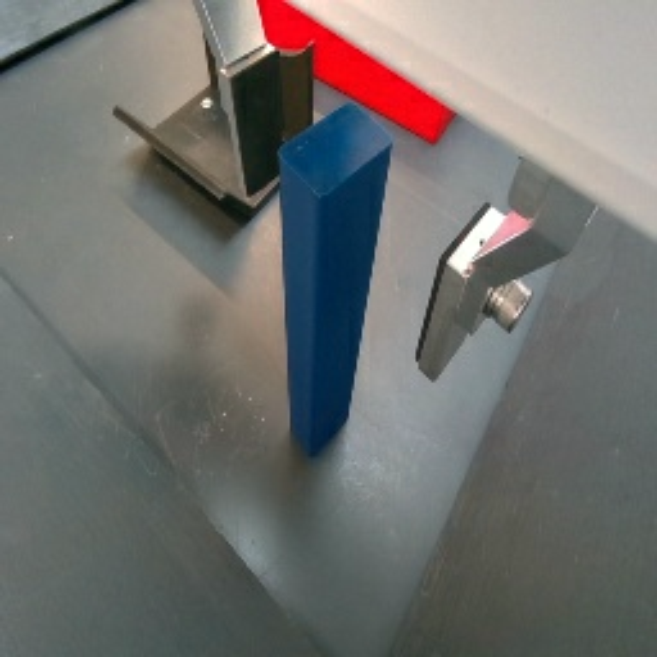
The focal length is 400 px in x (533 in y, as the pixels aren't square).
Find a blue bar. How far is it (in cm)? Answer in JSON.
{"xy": [334, 175], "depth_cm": 11.6}
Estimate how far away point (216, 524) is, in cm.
21.8
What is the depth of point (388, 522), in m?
0.222
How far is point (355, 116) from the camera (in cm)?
12.8
